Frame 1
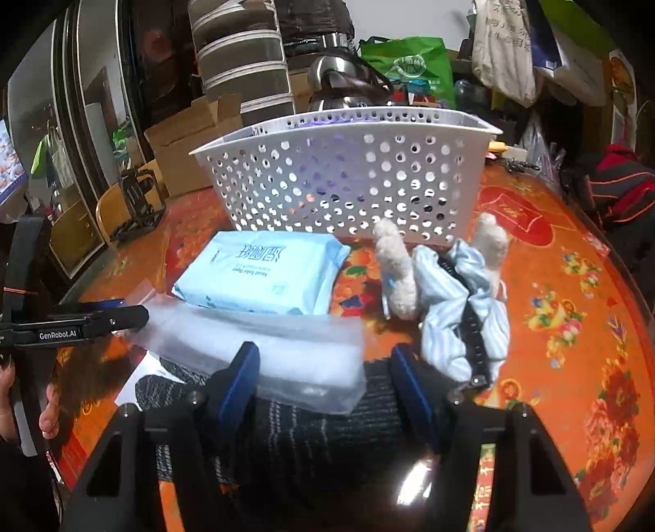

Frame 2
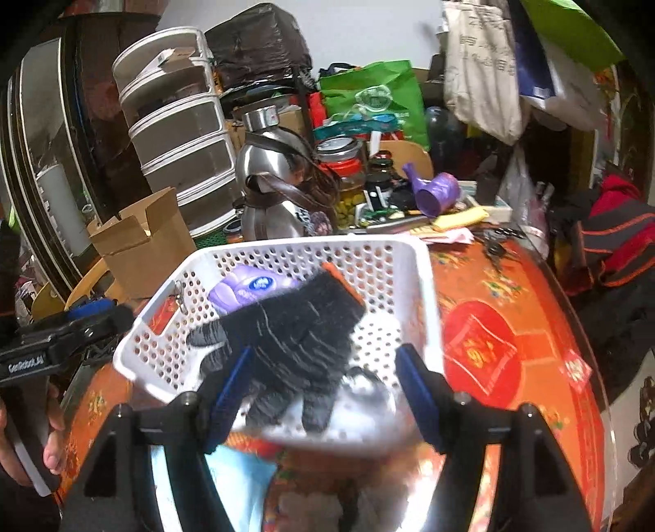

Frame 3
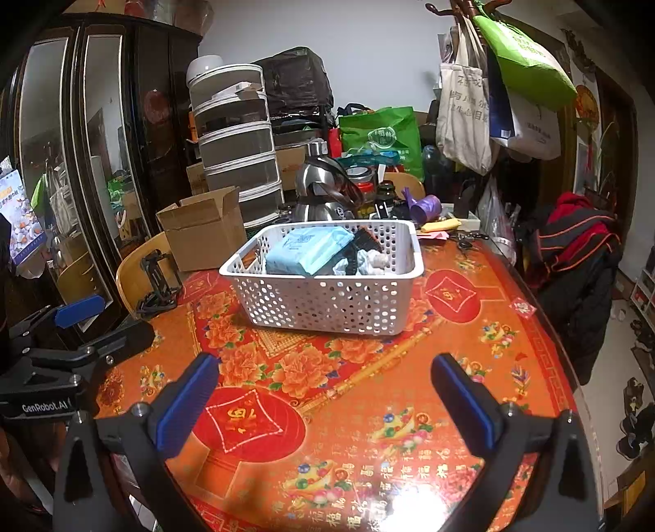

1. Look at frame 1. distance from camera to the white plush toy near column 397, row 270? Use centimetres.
~14.3 centimeters
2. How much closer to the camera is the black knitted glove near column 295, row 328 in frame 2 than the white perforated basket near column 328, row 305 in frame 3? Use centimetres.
14.7 centimeters
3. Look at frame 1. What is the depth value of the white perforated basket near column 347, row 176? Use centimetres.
~19.0 centimeters
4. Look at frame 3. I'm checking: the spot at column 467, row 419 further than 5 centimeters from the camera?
Yes
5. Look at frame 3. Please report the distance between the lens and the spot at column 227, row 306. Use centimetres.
~50.6 centimeters
